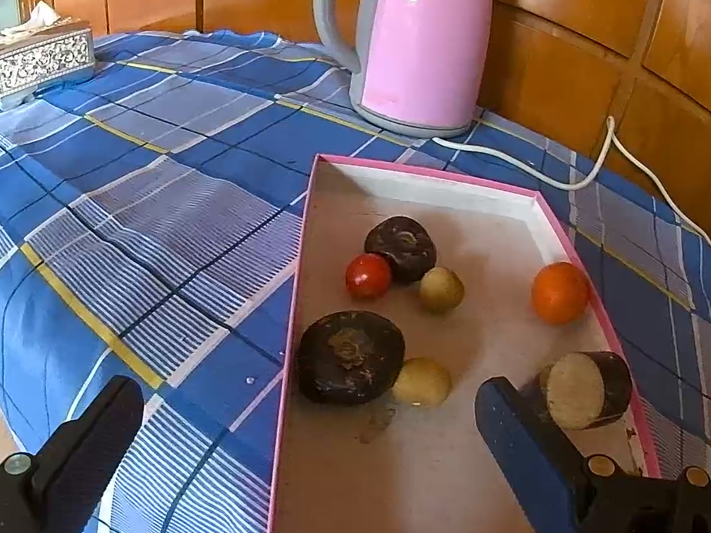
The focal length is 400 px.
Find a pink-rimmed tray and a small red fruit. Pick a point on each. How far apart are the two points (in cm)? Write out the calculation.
Pink-rimmed tray: at (441, 501), depth: about 14.5 cm
Small red fruit: at (368, 276), depth: about 21.4 cm
Gap in the image plane: about 10.0 cm
Depth gap = 21.4 - 14.5 = 6.9 cm
Straight-line distance = sqrt(gap in the image plane^2 + depth gap^2) = sqrt(10.0^2 + 6.9^2) = 12.1 cm
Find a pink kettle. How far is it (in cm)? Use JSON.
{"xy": [415, 23], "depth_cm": 32.2}
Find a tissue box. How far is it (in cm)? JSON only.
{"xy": [38, 62], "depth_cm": 42.2}
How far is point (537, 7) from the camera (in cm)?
38.4
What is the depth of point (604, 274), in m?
0.28
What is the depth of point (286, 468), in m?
0.15
